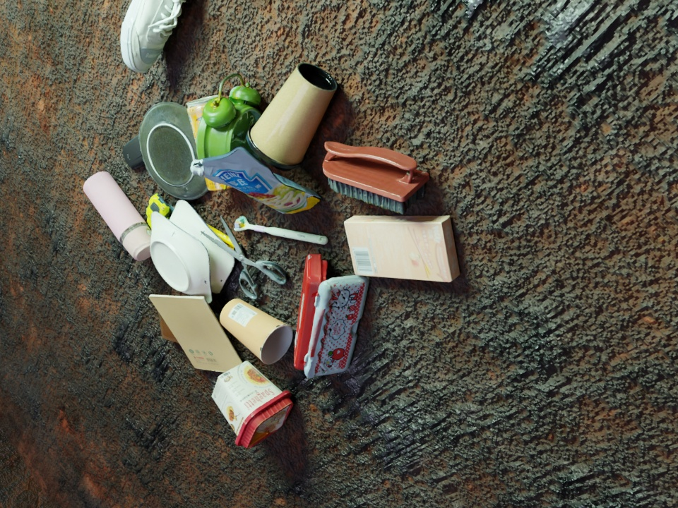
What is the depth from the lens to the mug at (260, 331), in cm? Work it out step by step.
Opposite edges: (227, 302), (284, 354)
Actual size across the line of sight ≈ 13.8 cm
Size in pixels = √((284 − 227)² + (354 − 302)²) = 77 px
Focal length ≈ 650 px
Depth = focal length × actual size / size in pixels = 650 × 13.8 / 77 = 116.5 cm
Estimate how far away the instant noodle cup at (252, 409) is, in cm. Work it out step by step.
Opposite edges: (233, 367), (269, 435)
Actual size across the line of sight ≈ 14.5 cm
Size in pixels = √((269 − 233)² + (435 − 367)²) = 77 px
Depth = focal length × actual size / size in pixels = 650 × 14.5 / 77 = 122.4 cm
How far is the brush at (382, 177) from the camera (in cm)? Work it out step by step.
Opposite edges: (324, 146), (427, 181)
Actual size across the line of sight ≈ 14.3 cm
Size in pixels = √((427 − 324)² + (181 − 146)²) = 109 px
Depth = focal length × actual size / size in pixels = 650 × 14.3 / 109 = 85.3 cm
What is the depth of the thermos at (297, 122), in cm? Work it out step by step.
Opposite edges: (322, 69), (265, 161)
Actual size across the line of sight ≈ 15.0 cm
Size in pixels = √((322 − 265)² + (161 − 69)²) = 108 px
Depth = focal length × actual size / size in pixels = 650 × 15.0 / 108 = 90.3 cm
